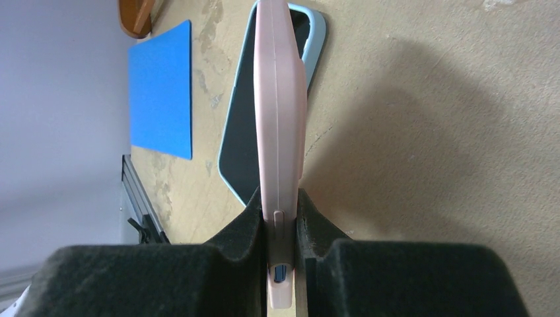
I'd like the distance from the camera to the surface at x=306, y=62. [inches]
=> 6.7
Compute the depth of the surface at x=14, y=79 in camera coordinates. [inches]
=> 17.9
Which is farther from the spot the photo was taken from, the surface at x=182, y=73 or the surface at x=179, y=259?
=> surface at x=182, y=73
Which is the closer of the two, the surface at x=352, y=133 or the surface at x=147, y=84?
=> surface at x=352, y=133
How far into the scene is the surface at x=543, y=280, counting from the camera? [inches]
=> 4.0
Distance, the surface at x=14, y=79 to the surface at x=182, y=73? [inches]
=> 13.1
